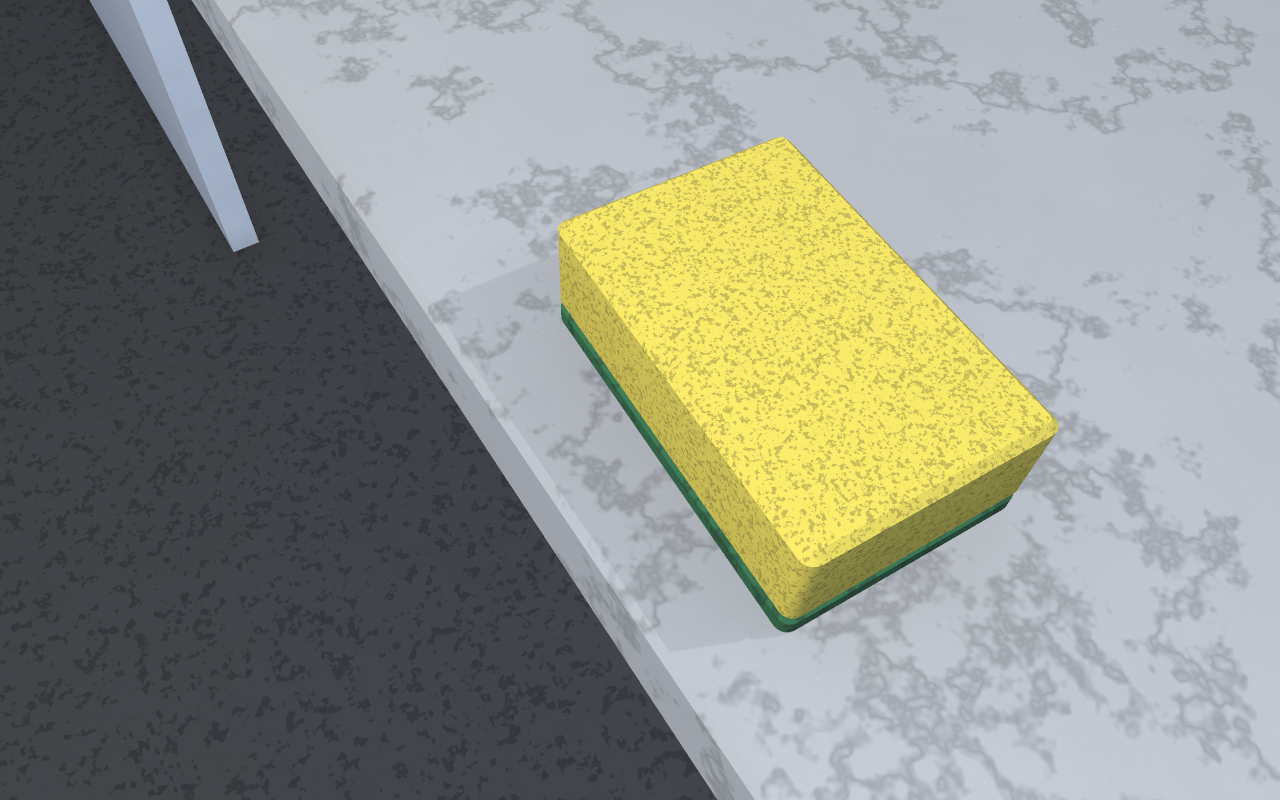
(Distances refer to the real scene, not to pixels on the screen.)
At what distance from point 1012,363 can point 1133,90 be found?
0.383 feet

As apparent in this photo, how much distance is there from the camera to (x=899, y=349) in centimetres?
20.6

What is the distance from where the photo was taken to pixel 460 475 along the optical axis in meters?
1.146

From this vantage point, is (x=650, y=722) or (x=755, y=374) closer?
(x=755, y=374)

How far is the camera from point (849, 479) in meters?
0.188

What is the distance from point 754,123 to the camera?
29.1 centimetres

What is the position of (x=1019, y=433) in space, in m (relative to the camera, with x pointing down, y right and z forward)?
(0.006, 0.072, 0.196)

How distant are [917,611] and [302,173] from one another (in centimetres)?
134.2

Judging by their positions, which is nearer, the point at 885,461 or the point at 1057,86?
the point at 885,461

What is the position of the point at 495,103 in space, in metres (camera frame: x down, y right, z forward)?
(-0.083, -0.041, 0.292)

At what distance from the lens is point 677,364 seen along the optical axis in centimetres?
20.1

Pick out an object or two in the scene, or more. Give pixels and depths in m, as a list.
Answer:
- sponge (794, 376): 0.201 m

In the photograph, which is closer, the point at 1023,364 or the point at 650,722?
the point at 1023,364

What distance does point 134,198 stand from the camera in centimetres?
136.2

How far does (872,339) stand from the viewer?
0.679 ft

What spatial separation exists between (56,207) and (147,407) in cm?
36.7

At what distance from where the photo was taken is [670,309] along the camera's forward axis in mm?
209

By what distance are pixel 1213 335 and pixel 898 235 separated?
80 mm
